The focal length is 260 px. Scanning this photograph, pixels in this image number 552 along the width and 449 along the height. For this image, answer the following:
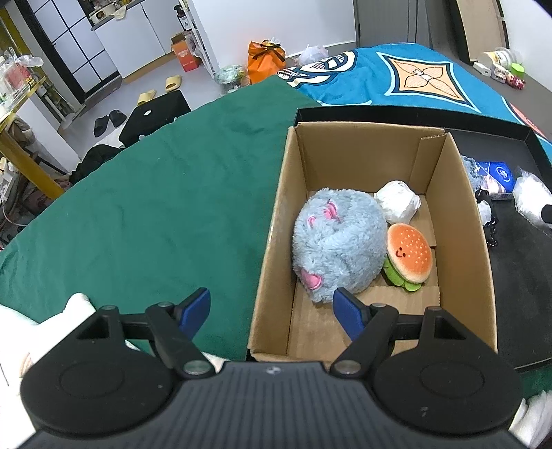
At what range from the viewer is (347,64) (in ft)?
1.418

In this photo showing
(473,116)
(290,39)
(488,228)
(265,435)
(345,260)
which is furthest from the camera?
(290,39)

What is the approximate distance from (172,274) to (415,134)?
305 millimetres

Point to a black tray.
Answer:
(518, 311)

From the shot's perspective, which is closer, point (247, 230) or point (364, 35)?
point (247, 230)

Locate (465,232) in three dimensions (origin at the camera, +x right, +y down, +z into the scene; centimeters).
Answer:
(14.9, 0.1, 15.6)

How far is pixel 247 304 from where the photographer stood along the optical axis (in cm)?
25.4

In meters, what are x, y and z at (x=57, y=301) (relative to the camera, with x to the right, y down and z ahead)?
(-0.372, 0.122, 0.318)

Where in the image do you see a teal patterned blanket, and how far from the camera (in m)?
(414, 76), 0.379 m

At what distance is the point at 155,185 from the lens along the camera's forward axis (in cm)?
38.1

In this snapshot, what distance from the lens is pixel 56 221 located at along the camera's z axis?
419mm

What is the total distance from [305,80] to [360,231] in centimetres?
37.6

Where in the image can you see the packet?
(497, 176)

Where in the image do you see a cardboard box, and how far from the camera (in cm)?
(459, 221), 16.7 cm

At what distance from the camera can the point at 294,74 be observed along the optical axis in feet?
1.427

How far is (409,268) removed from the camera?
7.58 inches

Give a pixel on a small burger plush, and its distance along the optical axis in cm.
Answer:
(410,255), 19.6 cm

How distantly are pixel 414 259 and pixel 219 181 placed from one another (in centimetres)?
26.6

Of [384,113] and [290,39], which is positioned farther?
[290,39]

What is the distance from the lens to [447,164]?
0.611ft

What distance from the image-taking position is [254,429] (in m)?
0.039

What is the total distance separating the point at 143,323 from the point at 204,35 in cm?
145.5

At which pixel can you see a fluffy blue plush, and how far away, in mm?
[338, 241], 180 mm
